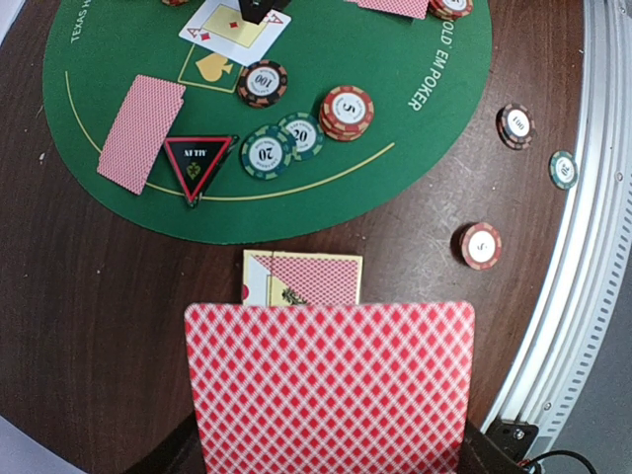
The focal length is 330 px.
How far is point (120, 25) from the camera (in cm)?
24.1
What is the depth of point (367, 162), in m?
0.263
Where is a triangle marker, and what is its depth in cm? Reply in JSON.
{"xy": [197, 163], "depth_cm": 24.7}
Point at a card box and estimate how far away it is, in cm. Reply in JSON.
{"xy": [301, 278], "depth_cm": 25.0}
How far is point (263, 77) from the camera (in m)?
0.244
